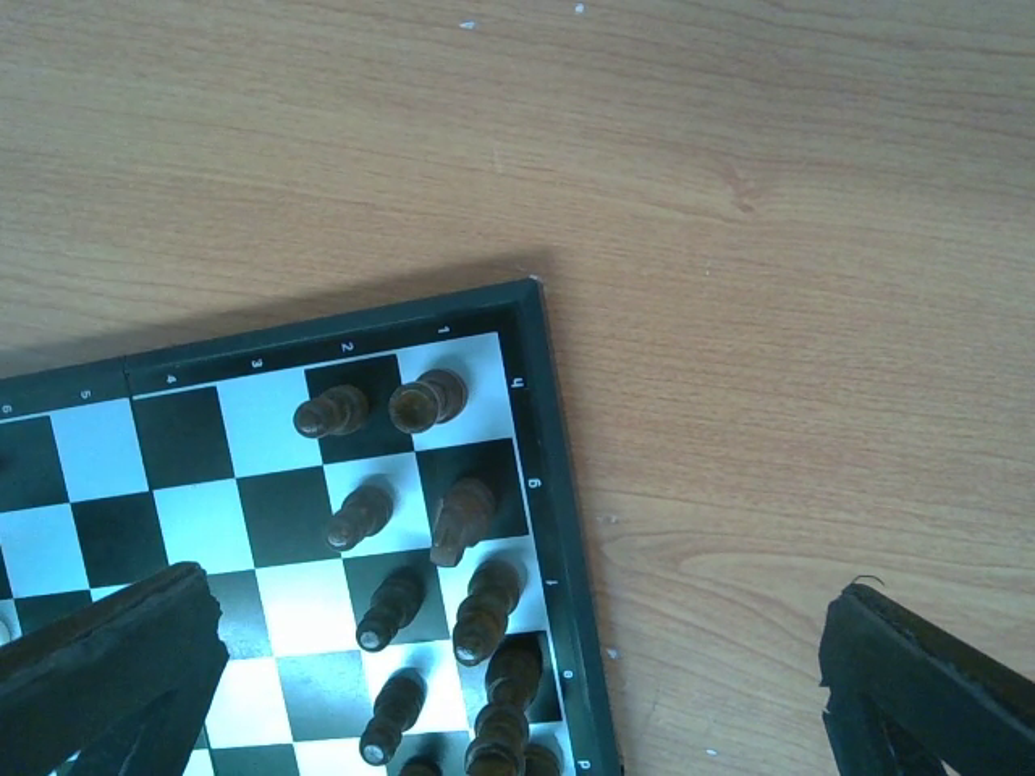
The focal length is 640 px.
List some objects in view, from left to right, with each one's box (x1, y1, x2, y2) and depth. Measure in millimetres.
1. black and white chessboard: [0, 280, 619, 776], 206 mm
2. brown wooden chess piece: [293, 385, 369, 438], 183 mm
3. brown wooden chess piece: [327, 483, 395, 551], 190 mm
4. brown wooden chess piece: [356, 567, 425, 652], 191 mm
5. brown wooden chess piece: [359, 669, 427, 766], 197 mm
6. brown wooden chess piece: [388, 369, 467, 433], 168 mm
7. brown wooden chess piece: [430, 477, 496, 567], 173 mm
8. brown wooden chess piece: [453, 559, 522, 668], 185 mm
9. brown wooden chess piece: [466, 639, 543, 776], 189 mm

